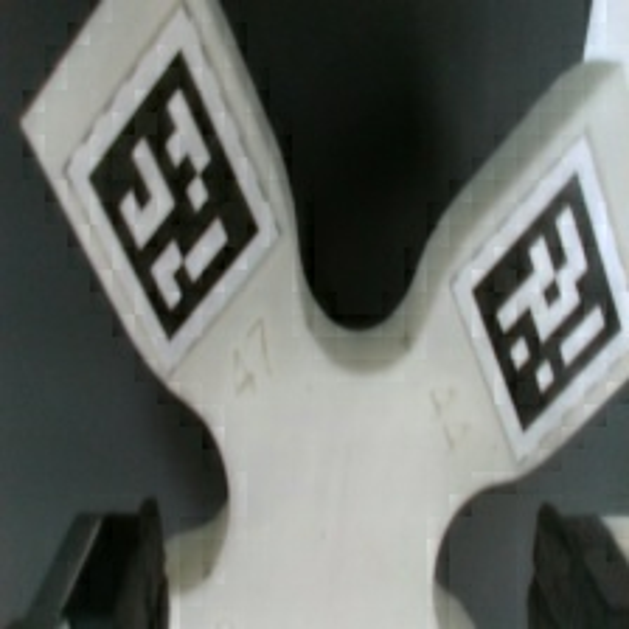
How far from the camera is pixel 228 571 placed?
86mm

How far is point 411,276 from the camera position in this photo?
0.381 ft

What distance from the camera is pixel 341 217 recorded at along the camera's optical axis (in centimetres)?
11.3

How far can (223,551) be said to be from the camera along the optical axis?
85 millimetres

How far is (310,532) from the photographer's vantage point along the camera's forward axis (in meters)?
0.084

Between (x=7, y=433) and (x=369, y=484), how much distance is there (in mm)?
104

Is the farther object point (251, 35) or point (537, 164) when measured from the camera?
point (251, 35)

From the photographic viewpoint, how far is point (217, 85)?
0.071 metres

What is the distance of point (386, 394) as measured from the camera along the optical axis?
0.262 feet

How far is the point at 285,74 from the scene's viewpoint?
0.107m

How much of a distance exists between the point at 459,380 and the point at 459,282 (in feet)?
0.033

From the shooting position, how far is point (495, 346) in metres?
0.078

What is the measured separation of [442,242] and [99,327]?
8.9 cm

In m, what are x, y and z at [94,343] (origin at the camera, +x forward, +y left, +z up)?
(0.119, 0.060, -0.005)

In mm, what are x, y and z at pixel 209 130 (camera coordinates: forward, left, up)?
(72, 18, 16)

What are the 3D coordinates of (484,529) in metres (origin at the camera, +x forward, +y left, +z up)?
(0.132, -0.049, -0.037)

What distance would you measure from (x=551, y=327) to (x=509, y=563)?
7.3cm

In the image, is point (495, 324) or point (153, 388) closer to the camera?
point (495, 324)

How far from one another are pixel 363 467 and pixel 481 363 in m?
0.024

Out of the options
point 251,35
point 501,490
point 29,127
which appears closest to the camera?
point 29,127

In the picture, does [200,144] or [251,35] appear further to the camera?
[251,35]

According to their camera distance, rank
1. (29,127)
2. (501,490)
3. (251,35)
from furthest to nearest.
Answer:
(501,490)
(251,35)
(29,127)
